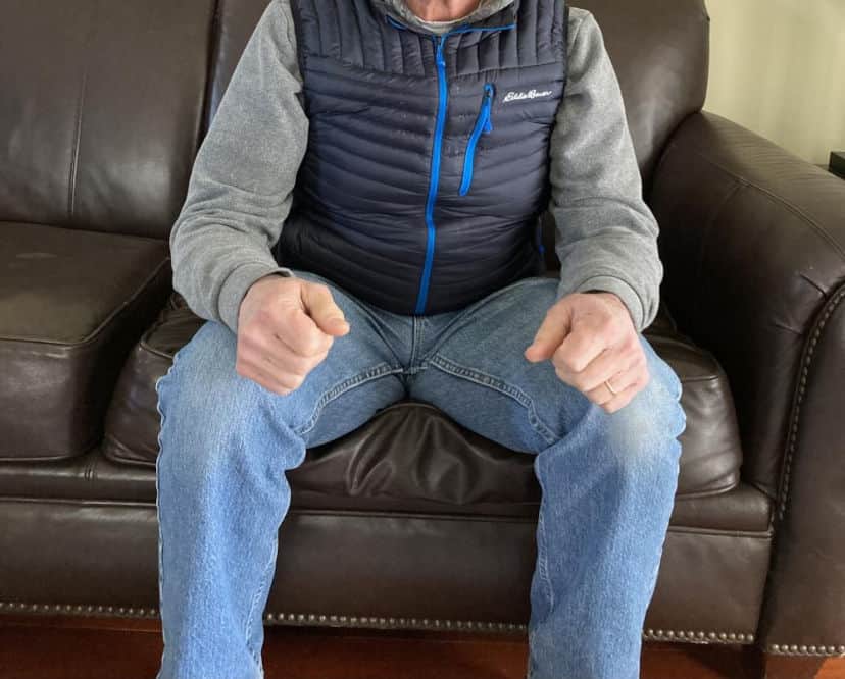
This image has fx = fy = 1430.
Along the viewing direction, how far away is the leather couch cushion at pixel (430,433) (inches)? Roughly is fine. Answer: approx. 78 in
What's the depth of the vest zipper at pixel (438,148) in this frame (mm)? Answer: approx. 2005 mm
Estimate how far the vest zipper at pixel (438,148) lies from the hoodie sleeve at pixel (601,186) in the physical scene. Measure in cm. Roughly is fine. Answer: approx. 24 cm
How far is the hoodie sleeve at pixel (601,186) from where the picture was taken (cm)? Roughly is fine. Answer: approx. 203 cm
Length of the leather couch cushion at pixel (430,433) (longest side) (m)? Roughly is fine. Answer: approx. 0.87 m
